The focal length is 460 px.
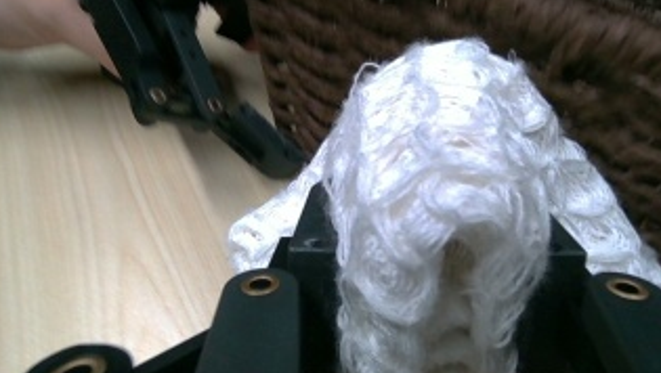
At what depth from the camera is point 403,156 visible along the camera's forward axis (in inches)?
2.81

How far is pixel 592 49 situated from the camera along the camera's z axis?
81mm

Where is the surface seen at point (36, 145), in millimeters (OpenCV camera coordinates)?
(-154, -22, 254)

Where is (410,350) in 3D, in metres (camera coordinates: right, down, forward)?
(0.013, 0.026, 0.072)

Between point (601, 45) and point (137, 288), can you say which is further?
point (137, 288)

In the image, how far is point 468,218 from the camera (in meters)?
0.06

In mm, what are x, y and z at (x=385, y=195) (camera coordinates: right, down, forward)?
(8, 1, 69)

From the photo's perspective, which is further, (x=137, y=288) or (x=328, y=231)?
(x=137, y=288)

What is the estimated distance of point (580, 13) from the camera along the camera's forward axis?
8.2 centimetres

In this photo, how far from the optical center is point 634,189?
0.09m

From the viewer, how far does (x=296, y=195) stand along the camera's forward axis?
0.356 feet

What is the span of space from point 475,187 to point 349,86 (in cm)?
9.4

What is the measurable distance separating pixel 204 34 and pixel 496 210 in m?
0.30

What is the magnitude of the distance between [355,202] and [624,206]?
5.1 centimetres

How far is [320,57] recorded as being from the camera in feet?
0.51

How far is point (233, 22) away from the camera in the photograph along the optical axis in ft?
0.79

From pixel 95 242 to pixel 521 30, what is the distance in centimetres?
19.3

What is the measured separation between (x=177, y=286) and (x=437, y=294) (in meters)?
0.15

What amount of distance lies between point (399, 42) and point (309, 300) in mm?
77

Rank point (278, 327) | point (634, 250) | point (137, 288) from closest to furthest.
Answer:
point (278, 327), point (634, 250), point (137, 288)

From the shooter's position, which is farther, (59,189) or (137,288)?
(59,189)

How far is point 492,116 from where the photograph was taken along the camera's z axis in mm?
73

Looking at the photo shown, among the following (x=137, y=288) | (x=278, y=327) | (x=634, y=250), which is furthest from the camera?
(x=137, y=288)
